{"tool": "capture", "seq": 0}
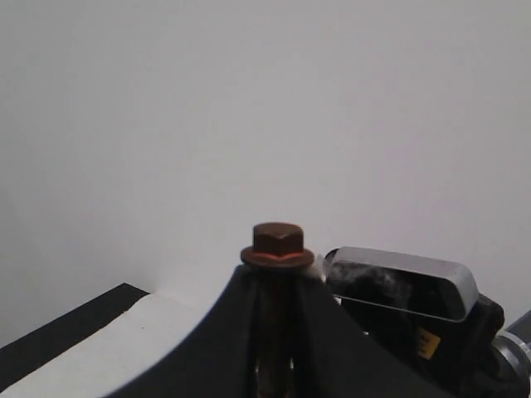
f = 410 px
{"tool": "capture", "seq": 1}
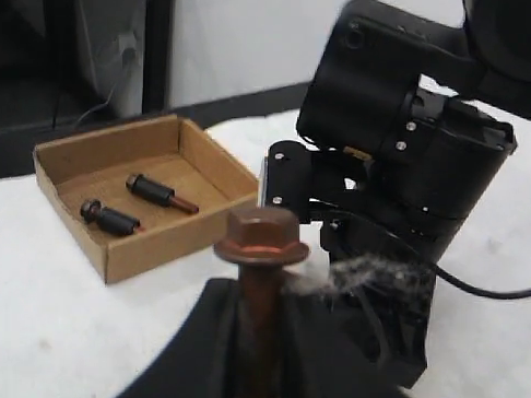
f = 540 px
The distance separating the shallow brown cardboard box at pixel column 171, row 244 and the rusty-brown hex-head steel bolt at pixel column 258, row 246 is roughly 13.4 inches.
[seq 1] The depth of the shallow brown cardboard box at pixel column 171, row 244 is 17.2 inches.
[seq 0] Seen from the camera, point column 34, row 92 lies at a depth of 33.7 inches.
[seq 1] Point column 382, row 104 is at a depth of 10.8 inches.
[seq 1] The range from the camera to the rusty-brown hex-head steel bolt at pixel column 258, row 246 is 4.2 inches.
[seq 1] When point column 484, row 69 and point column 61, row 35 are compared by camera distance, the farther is point column 61, row 35.
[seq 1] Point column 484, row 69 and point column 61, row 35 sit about 81.2 inches from each other.
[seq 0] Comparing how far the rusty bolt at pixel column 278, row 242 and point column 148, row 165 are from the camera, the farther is point column 148, row 165.
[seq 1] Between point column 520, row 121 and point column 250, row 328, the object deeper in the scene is point column 520, row 121.
